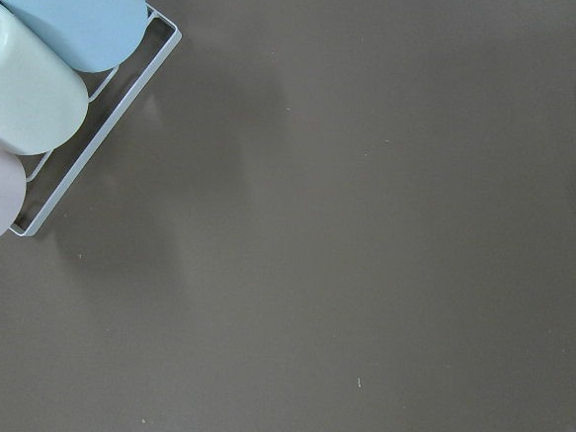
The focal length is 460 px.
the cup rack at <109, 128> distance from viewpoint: 39.9 cm
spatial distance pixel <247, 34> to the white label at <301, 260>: not in this picture
